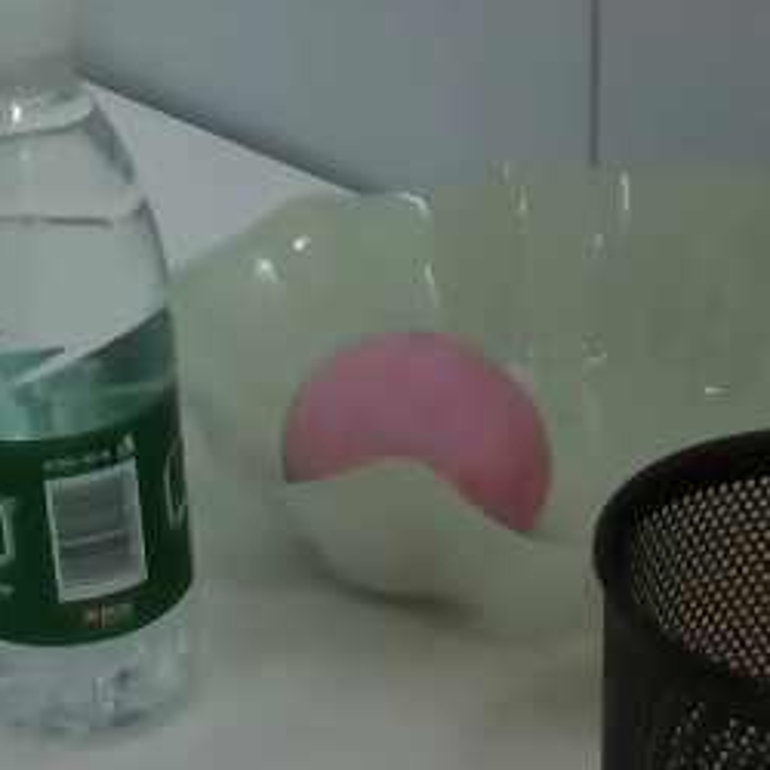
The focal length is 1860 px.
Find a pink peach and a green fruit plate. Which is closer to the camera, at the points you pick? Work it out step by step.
Pink peach: at (420, 432), depth ~ 45.4 cm
Green fruit plate: at (645, 318), depth ~ 56.1 cm
Comparison: 45.4 < 56.1
Answer: pink peach
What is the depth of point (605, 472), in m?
0.52
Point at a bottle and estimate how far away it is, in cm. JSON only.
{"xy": [44, 395], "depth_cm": 39.9}
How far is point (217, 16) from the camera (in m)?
0.81
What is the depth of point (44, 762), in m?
0.43
